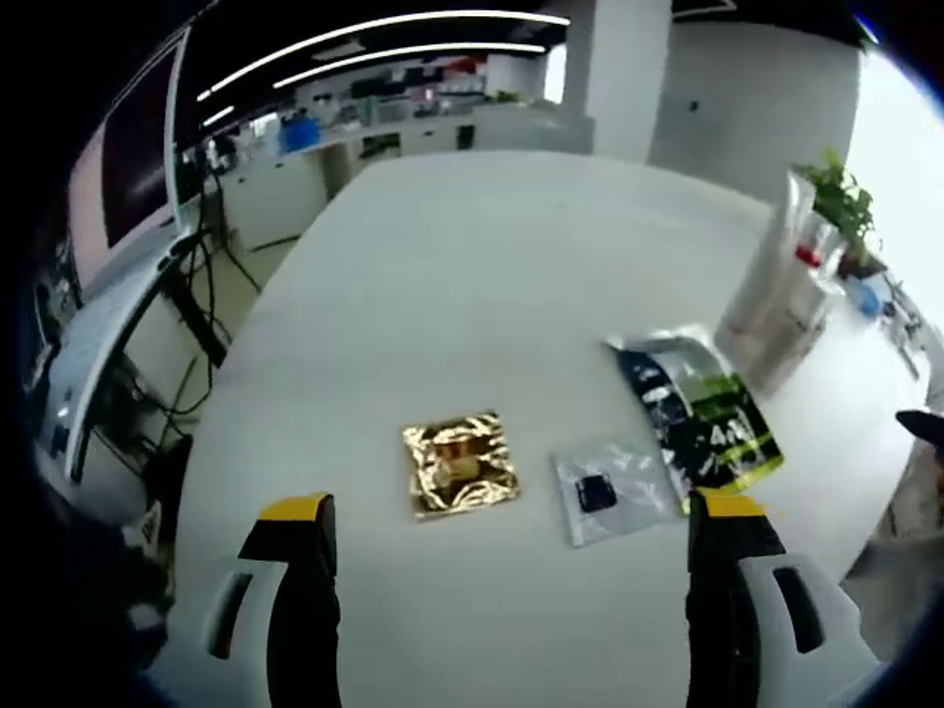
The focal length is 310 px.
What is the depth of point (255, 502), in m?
0.149
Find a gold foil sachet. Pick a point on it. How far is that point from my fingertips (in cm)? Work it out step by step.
Where the fingertips would meet: at (496, 483), depth: about 12.4 cm
Gold foil sachet: at (463, 471), depth: about 17.9 cm
Forward = object depth - fingertip depth = 17.9 - 12.4 = 5.5 cm
Right of the fingertips: about -2.1 cm
Down from the fingertips: about 1.5 cm
Distance = sqrt(forward^2 + right^2 + down^2) = sqrt(5.5^2 + (-2.1)^2 + 1.5^2) = 6.1 cm
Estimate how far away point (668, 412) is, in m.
0.205
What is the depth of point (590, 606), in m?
0.125
